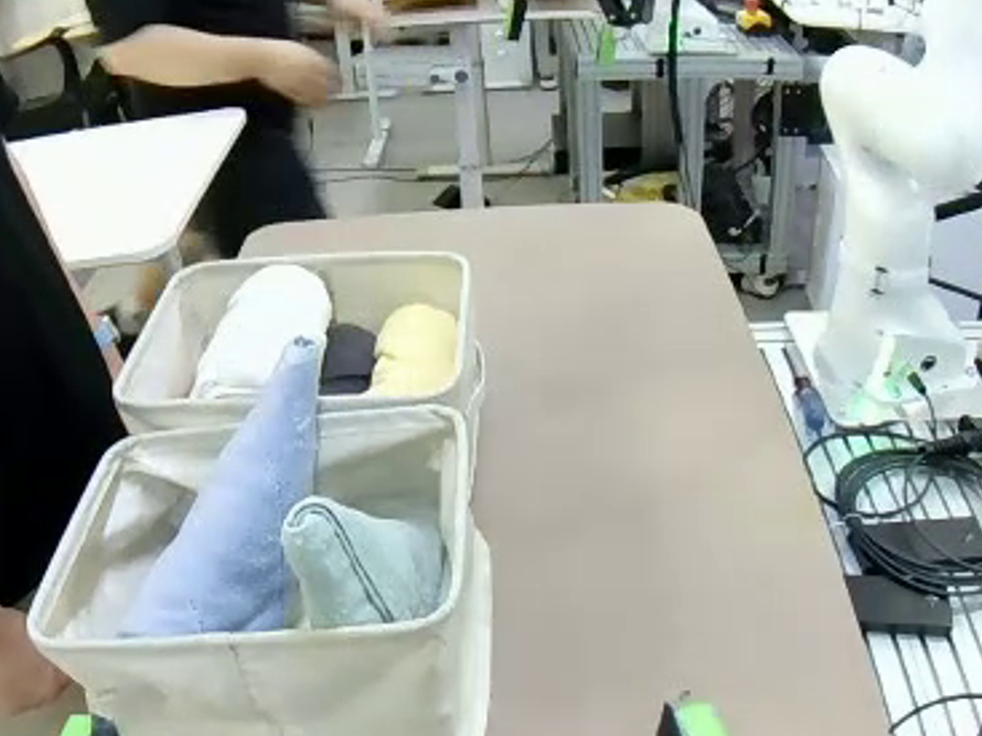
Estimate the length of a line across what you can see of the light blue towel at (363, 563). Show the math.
Actual span ≈ 6.4 cm
Edge pixels: (363, 515), (363, 624)
Span in pixels = 624 − 515 = 109 px
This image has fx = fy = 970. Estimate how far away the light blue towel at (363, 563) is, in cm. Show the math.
Depth = focal length × actual span / span in pixels = 970 × 6.4 / 109 = 57.0 cm
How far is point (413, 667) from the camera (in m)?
0.559
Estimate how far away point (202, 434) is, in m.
0.734
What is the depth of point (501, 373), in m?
0.947
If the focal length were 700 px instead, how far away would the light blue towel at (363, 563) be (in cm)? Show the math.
Depth = focal length × actual span / span in pixels = 700 × 6.4 / 109 = 41.1 cm
